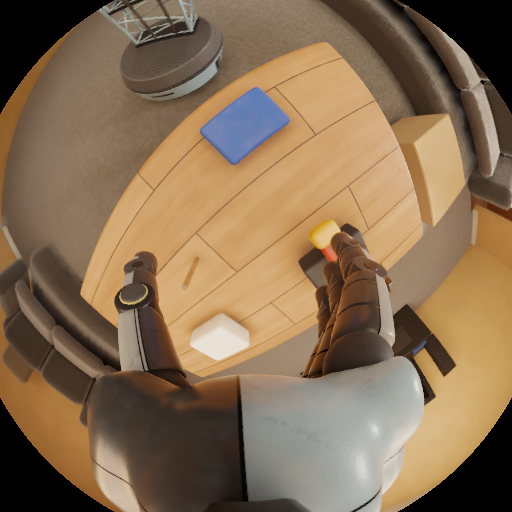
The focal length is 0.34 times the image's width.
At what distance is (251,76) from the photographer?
0.646 feet

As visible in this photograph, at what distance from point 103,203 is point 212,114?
51.20 inches

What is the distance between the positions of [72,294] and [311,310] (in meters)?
2.06

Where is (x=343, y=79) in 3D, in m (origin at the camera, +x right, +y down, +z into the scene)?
(0.176, -0.355, 0.194)

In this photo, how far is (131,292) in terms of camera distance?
0.08m

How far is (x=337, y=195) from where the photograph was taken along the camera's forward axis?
312 mm

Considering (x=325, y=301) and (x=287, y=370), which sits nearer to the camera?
(x=325, y=301)

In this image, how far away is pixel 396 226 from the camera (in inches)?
13.84

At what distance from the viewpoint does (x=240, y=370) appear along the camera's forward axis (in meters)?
2.00

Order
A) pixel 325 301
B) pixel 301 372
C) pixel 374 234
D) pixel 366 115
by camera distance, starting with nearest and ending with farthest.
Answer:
pixel 325 301 → pixel 366 115 → pixel 374 234 → pixel 301 372

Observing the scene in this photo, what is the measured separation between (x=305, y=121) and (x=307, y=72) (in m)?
0.12

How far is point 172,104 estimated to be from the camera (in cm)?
71.7

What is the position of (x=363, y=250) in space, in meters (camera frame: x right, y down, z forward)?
(0.077, -0.004, 0.111)

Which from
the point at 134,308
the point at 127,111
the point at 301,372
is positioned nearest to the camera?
the point at 134,308

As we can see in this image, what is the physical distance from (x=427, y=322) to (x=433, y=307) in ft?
0.89

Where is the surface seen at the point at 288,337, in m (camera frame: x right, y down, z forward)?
(0.100, 0.250, 0.496)

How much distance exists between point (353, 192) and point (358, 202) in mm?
26

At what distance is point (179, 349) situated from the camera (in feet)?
1.64

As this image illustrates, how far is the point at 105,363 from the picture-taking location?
1384 millimetres

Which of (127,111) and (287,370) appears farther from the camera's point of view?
(287,370)

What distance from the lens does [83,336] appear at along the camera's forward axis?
1.13 meters

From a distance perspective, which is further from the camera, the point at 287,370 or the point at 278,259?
the point at 287,370

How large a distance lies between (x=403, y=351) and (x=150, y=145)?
3117 mm
